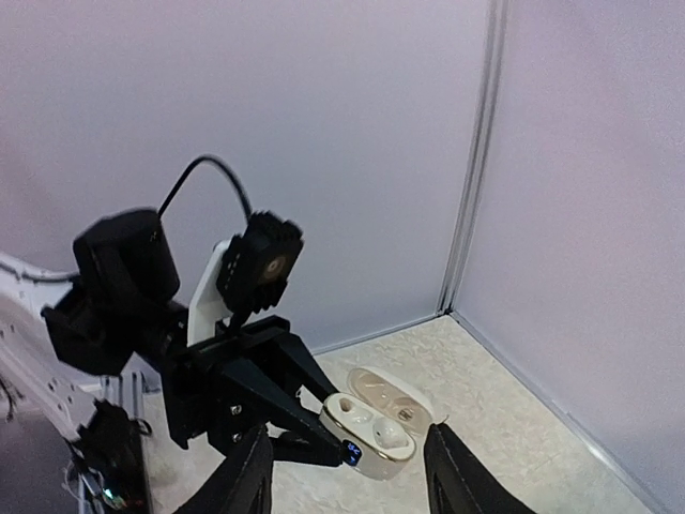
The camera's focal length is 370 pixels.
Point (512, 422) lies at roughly 58cm from the camera.
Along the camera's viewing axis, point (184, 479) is 45cm out.
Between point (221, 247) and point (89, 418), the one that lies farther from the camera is point (89, 418).
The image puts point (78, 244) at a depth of 21cm.
